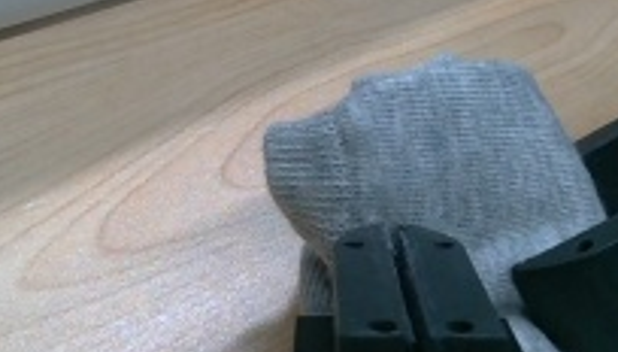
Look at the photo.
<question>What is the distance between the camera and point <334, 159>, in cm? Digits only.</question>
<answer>9.1</answer>
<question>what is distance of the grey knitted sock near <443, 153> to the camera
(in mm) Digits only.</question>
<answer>95</answer>
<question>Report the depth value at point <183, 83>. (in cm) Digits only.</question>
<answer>16.0</answer>
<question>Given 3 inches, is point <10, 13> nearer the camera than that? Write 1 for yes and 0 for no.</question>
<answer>0</answer>
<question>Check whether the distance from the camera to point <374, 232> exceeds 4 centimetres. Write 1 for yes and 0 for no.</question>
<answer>1</answer>
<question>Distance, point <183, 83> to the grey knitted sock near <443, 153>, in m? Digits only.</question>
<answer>0.083</answer>
